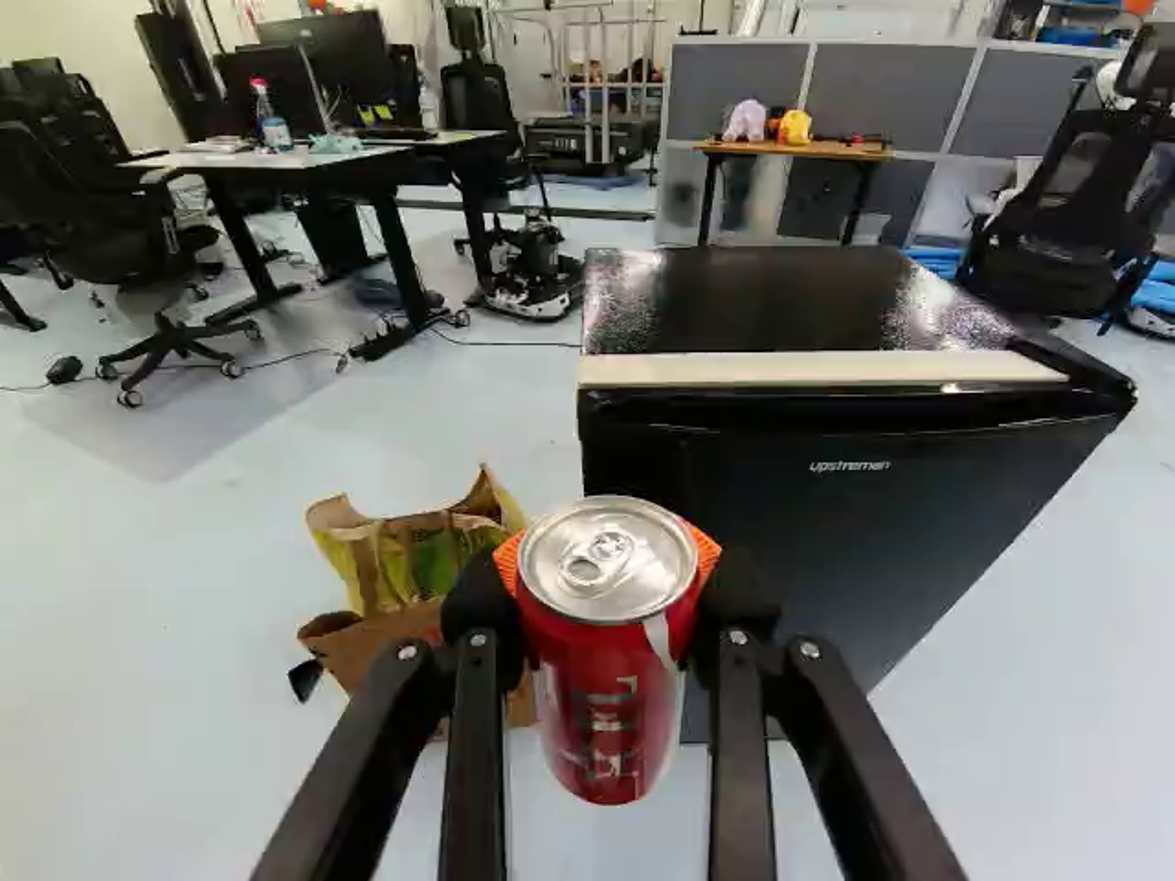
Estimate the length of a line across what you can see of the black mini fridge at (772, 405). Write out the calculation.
Real size: about 53.5 cm
Endpoints: (584, 299), (1013, 541)
Apparent size = sqrt((1013 - 584)^2 + (541 - 299)^2) = 493 px
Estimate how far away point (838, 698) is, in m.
0.11
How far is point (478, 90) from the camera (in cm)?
226.5
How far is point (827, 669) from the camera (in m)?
0.12
